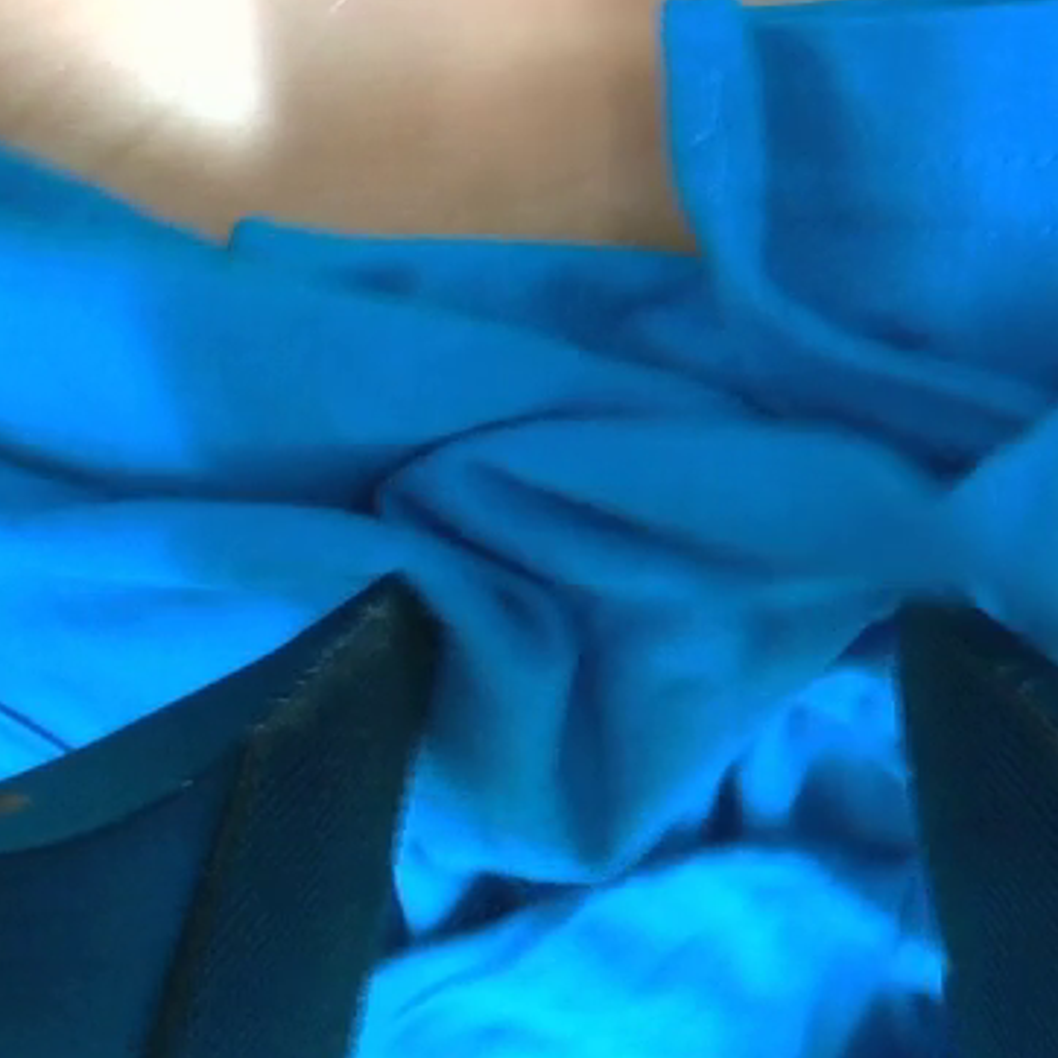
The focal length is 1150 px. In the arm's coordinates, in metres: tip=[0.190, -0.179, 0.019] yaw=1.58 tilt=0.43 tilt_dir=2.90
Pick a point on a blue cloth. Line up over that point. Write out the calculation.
Blue cloth: at (1003, 343)
Spot straight below the gripper: (660, 609)
Offset right in the picture ≈ 0.037 m
Offset up in the picture ≈ 0.040 m
Picture right, in the arm's axes = (cos(yaw), sin(yaw)) = (cos(1.58), sin(1.58)) = (-0.009, 1.000)
Picture up, in the arm's axes = (-sin(yaw), cos(yaw)) = (-1.000, -0.009)
Move = offset right * picture right + offset up * picture up = 0.037 * (-0.009, 1.000) + 0.040 * (-1.000, -0.009) = (-0.040, 0.037) m
New position = tip + move = (0.190, -0.179) + (-0.040, 0.037) = (0.150, -0.142) m
Length of the move = sqrt((-0.040)^2 + 0.037^2) = 0.054 m
Lined up before moving (within 0.02 m)? 0.054 >= 0.02, so no
